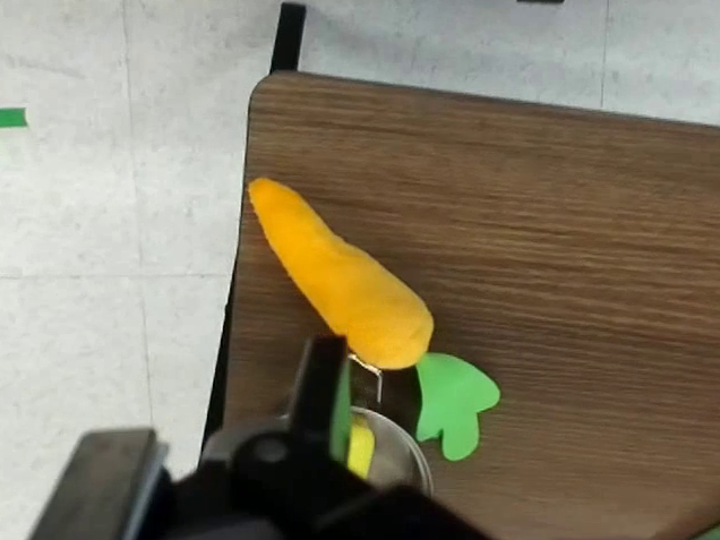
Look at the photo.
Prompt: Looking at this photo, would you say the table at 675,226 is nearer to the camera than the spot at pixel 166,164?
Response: yep

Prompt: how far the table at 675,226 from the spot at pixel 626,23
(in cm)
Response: roughly 71.4 cm

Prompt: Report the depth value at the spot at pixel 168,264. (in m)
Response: roughly 1.117 m

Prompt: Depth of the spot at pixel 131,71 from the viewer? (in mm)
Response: roughly 1053 mm

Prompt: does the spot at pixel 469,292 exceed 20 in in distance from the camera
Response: nope

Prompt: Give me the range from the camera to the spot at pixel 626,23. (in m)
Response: roughly 1.031 m

